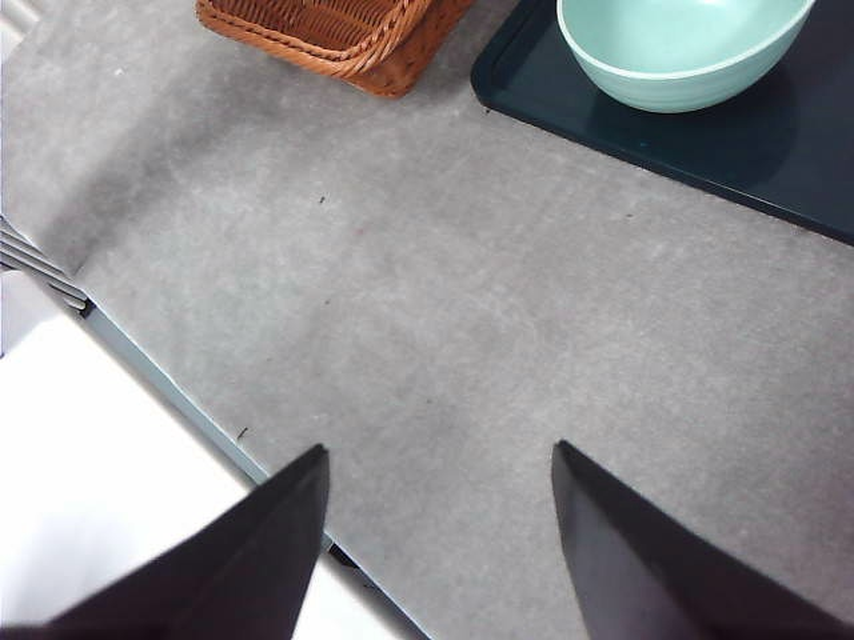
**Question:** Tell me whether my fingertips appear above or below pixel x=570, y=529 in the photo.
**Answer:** above

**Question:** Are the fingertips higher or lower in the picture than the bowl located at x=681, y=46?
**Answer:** lower

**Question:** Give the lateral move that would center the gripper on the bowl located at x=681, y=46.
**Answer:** 13.6 cm to the right

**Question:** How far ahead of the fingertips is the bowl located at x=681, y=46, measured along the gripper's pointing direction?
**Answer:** about 26.7 cm

